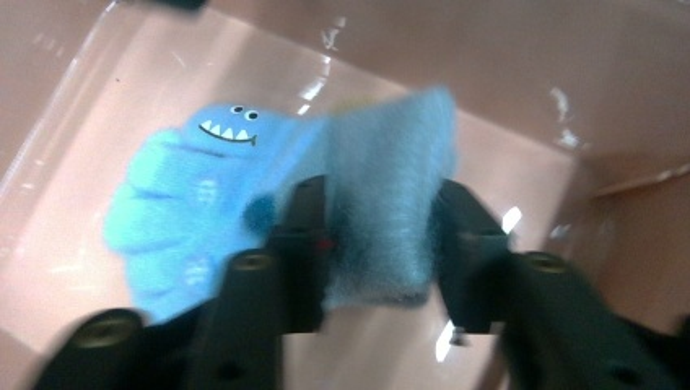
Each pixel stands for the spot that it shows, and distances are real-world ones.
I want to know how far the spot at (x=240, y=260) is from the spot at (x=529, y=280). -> 0.055 m
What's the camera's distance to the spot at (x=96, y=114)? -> 0.164 m
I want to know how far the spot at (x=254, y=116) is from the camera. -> 0.135 m
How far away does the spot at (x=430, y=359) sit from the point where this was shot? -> 0.132 m
